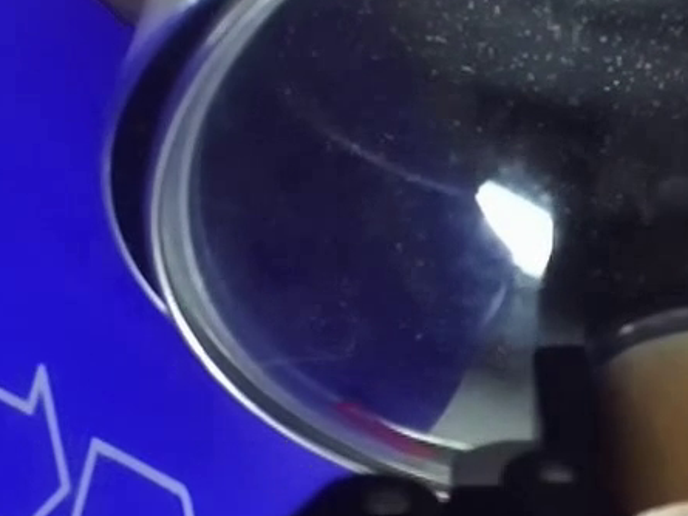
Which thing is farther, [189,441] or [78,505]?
[189,441]

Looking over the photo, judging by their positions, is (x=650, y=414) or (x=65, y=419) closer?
(x=650, y=414)

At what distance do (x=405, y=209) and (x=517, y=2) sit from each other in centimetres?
3.9

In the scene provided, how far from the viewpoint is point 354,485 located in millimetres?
119

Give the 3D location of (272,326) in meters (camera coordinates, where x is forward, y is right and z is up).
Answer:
(0.190, -0.011, -0.011)

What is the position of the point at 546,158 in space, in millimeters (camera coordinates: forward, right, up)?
(163, 29, 15)

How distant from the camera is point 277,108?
0.16 meters

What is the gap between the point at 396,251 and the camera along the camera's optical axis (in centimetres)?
17.7

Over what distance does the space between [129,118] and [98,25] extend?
121 millimetres

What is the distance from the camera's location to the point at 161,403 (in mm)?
254

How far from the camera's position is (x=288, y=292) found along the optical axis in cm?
18.5

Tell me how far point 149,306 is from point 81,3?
0.07 metres

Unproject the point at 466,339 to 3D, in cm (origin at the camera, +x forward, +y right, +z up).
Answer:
(18.9, 2.1, -1.4)

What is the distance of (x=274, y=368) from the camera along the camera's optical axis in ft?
0.64

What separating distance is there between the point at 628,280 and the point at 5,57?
143 millimetres

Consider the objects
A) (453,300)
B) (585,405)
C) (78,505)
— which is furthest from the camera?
(78,505)

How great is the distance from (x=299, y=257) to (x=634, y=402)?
0.185 ft

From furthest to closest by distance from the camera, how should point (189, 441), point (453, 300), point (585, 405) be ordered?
1. point (189, 441)
2. point (453, 300)
3. point (585, 405)

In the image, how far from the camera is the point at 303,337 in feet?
0.63

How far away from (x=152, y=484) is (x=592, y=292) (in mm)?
113

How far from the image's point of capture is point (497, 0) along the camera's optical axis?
14.6cm

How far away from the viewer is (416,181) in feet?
0.55

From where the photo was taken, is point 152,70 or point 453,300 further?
point 453,300
